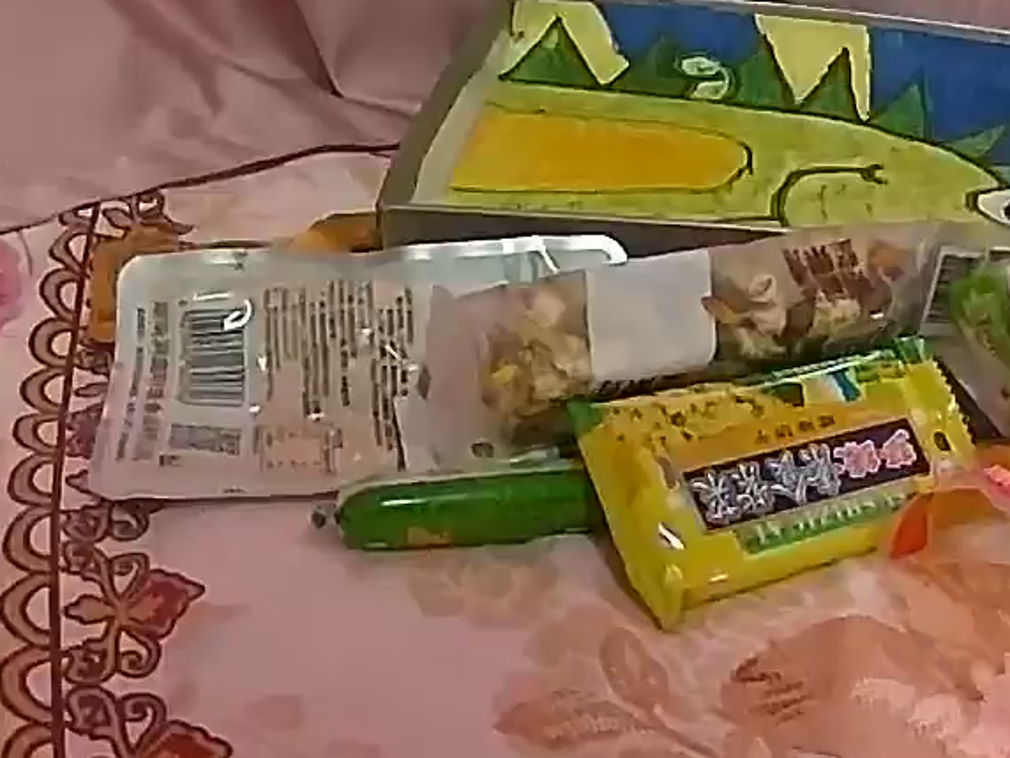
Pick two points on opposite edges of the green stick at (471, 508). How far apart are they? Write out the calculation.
Actual span ≈ 6.3 cm
Opposite edges: (336, 525), (594, 493)
Span in the image = √((594 − 336)² + (525 − 493)²) = 260 px
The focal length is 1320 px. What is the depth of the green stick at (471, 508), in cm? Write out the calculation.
Depth = focal length × actual span ÷ span in the image = 1320 × 6.3 ÷ 260 = 32.0 cm
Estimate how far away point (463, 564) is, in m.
0.317
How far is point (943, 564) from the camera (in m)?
0.328
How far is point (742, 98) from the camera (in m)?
0.575
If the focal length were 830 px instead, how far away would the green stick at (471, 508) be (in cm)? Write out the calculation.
Depth = focal length × actual span ÷ span in the image = 830 × 6.3 ÷ 260 = 20.1 cm
